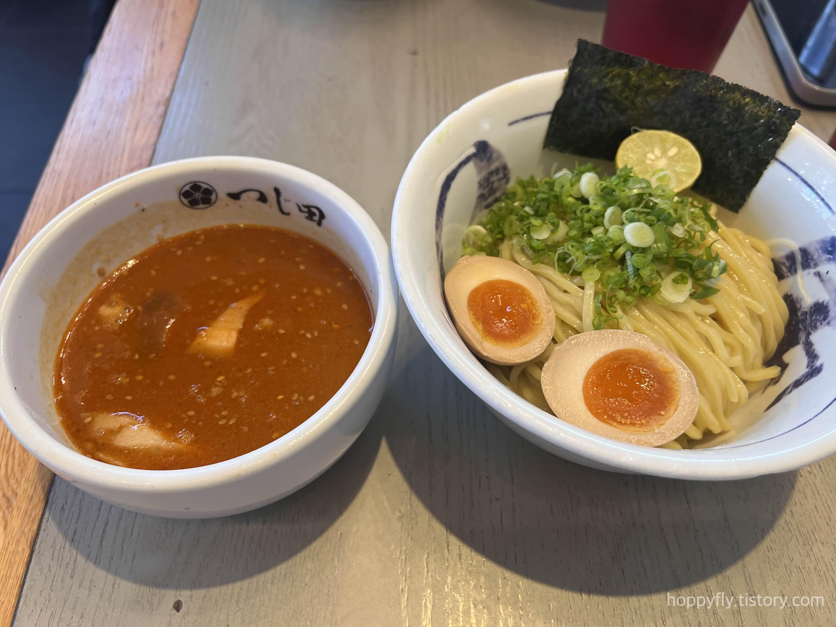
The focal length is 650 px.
1. To grasp the soft boiled egg half at (621, 386), what opening width is needed?
Approx. 1.5 inches.
2. Give me a length estimate for the soft boiled egg half at (621, 386).
Approx. 2.2 inches.
3. How far away from the viewer does the soft boiled egg half at (621, 386) sit?
Approx. 8.9 inches.
